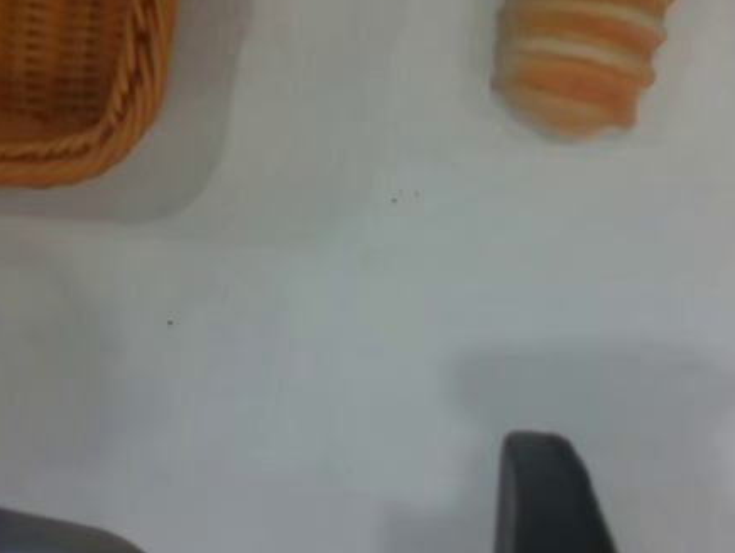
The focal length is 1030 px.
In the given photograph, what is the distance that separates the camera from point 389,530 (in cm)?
40.4

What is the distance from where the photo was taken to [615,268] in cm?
40.9

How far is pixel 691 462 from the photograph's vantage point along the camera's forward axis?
0.40 meters

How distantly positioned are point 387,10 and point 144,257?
0.467 feet

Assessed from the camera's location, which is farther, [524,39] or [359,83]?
[359,83]

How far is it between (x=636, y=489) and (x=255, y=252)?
173 mm

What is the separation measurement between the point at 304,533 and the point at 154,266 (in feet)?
0.40

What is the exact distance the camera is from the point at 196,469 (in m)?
0.41

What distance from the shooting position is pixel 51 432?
1.354 feet

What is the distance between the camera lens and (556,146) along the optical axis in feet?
1.36

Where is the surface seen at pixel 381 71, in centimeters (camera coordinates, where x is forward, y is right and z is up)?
(42.0, 0.6, 8.4)

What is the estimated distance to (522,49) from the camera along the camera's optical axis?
38.2 centimetres

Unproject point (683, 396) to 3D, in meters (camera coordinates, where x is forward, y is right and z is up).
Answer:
(0.404, 0.120, -0.046)

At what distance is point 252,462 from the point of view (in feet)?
1.34

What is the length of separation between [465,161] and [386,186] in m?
0.03

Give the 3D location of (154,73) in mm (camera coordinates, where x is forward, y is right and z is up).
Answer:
(329, -69, 66)

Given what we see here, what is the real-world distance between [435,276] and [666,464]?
0.368 feet

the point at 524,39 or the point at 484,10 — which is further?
the point at 484,10

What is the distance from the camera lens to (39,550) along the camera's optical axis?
0.41 metres

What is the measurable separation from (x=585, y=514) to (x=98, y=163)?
0.25 metres
